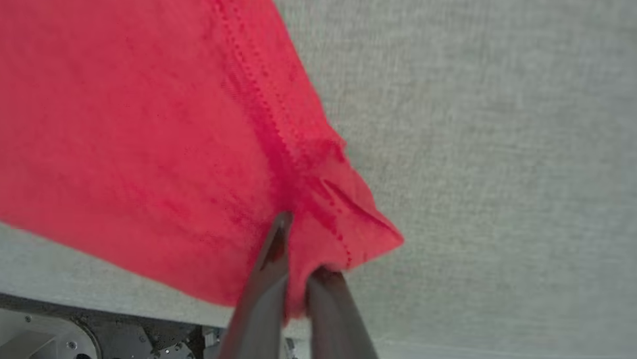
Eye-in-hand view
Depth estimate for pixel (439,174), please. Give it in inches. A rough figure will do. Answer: roughly 5 inches
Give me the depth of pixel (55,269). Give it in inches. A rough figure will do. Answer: roughly 5 inches
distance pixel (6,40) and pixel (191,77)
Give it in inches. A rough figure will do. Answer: roughly 3 inches
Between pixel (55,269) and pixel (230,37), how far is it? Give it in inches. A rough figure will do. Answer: roughly 5 inches
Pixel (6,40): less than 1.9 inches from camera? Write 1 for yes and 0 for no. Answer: 0
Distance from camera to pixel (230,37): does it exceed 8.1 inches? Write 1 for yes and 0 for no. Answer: 0
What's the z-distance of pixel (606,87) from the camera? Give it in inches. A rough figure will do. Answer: roughly 5 inches
